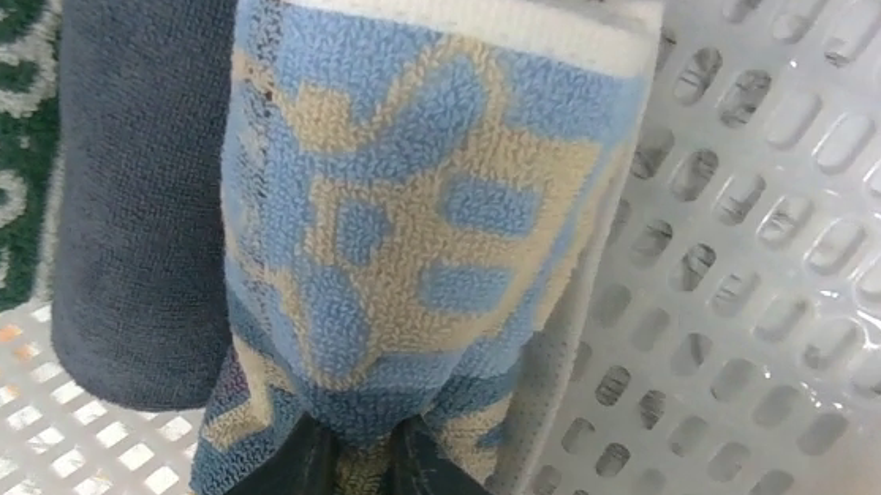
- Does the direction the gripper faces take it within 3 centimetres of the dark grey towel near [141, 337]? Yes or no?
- no
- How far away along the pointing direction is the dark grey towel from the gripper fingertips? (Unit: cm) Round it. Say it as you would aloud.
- one centimetre
